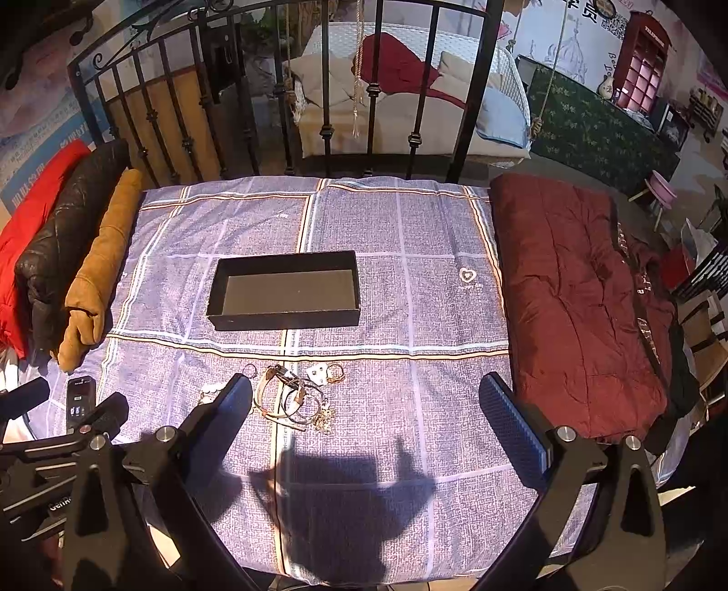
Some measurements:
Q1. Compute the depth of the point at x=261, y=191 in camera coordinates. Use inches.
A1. 19.9

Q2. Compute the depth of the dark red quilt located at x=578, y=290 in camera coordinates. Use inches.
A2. 12.3

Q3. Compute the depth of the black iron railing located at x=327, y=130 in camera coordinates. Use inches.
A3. 24.4

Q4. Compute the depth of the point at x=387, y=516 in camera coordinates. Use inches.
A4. 8.8

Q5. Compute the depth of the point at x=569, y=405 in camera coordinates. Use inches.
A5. 9.5

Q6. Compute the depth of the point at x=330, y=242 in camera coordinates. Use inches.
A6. 17.3

